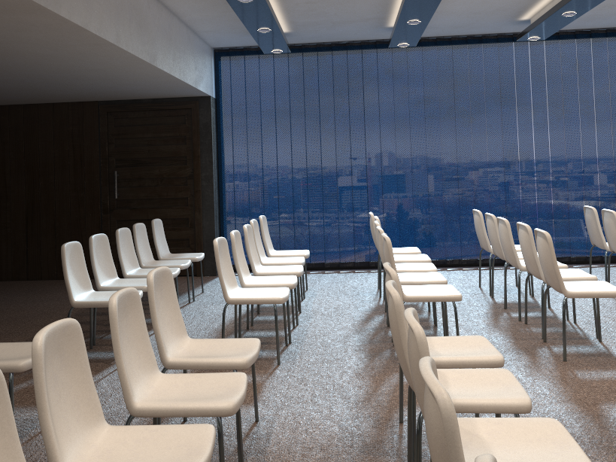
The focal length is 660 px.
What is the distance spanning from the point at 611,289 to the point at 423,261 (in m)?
2.02

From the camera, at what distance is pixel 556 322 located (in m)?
5.92

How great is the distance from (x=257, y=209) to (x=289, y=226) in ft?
1.64

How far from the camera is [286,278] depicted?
5.83 m

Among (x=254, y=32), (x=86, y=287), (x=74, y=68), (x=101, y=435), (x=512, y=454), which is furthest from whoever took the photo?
(x=254, y=32)

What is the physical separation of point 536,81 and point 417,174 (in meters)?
2.02

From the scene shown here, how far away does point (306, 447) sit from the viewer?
349cm

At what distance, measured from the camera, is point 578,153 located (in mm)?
8874

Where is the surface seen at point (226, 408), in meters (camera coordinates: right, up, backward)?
(-0.32, -0.70, -2.73)

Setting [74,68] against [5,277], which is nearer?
[74,68]

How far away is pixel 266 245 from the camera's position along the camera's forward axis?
7.35m

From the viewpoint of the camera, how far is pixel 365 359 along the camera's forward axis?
4.99m

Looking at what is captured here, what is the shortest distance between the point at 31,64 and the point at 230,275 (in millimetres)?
2749

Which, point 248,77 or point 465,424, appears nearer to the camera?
point 465,424

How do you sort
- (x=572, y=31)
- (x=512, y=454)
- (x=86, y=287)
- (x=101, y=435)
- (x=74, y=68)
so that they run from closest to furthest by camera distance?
(x=512, y=454)
(x=101, y=435)
(x=86, y=287)
(x=74, y=68)
(x=572, y=31)

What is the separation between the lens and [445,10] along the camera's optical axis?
24.0 feet

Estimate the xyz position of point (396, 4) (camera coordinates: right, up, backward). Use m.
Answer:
(0.97, 2.44, -6.93)

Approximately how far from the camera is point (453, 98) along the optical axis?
8908mm

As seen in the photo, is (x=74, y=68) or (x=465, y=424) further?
(x=74, y=68)

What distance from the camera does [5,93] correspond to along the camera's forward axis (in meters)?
7.83

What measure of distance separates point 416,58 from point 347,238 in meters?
2.66

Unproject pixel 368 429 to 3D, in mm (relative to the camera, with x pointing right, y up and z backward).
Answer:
(320, -1048, -3698)

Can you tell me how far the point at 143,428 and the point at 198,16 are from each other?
5585 mm
